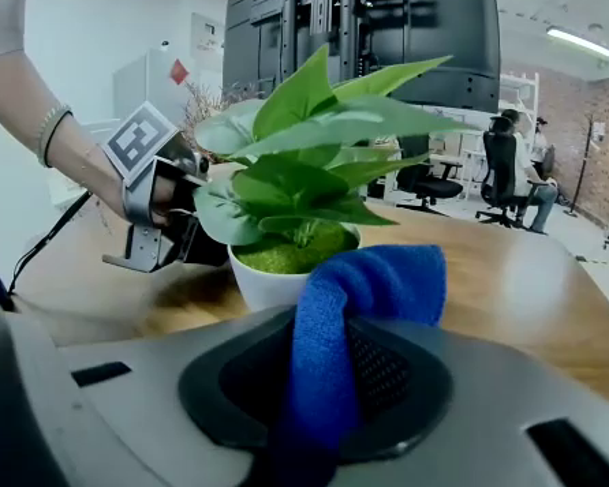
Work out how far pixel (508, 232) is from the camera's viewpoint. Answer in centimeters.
The camera sees pixel (508, 232) at a depth of 29.1 cm.

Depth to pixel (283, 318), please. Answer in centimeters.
Pixel (283, 318) sits 10.1 cm from the camera.

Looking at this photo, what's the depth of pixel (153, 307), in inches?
Along the camera's viewing axis, pixel (153, 307) is 7.9 in out.

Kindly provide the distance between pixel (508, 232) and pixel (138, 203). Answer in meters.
The real-world distance between pixel (508, 232) and pixel (138, 203) is approximately 0.551 m.

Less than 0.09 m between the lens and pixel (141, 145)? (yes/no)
no

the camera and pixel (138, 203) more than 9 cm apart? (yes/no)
yes

